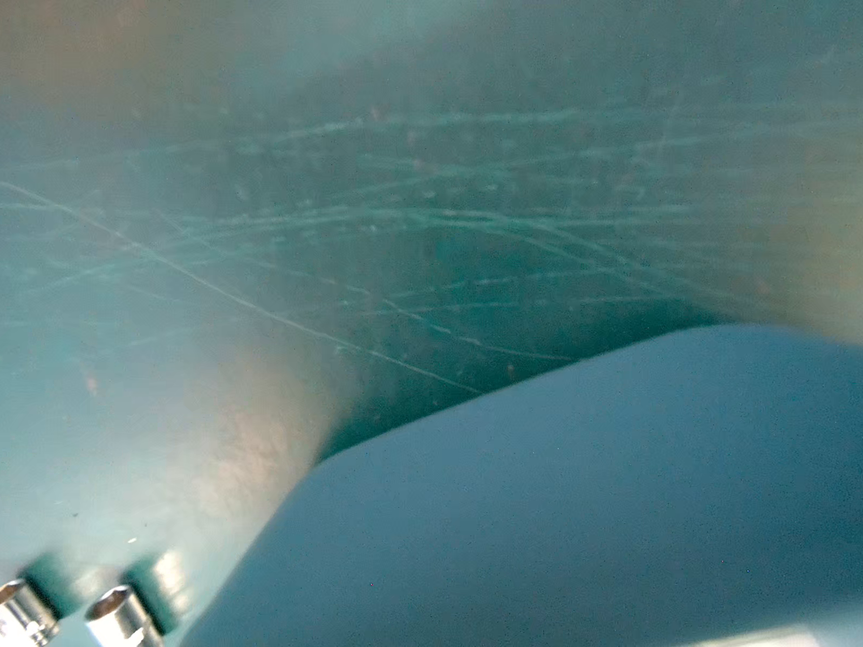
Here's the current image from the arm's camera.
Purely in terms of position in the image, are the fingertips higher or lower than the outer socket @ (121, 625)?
higher
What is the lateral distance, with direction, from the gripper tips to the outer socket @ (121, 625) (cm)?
left 9.5 centimeters
